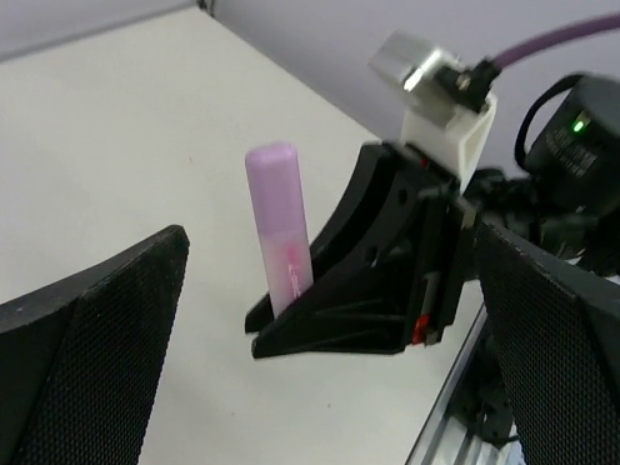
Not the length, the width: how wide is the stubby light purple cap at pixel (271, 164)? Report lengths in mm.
Probably around 22 mm.
